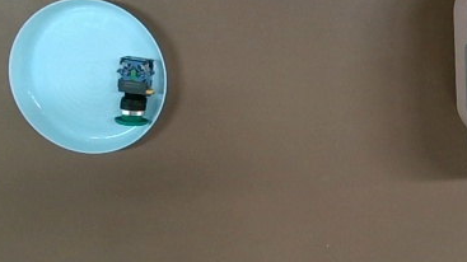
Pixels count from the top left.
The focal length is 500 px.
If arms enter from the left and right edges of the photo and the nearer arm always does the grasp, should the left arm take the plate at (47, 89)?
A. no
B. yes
B. yes
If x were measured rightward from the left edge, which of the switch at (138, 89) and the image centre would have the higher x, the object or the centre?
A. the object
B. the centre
B. the centre
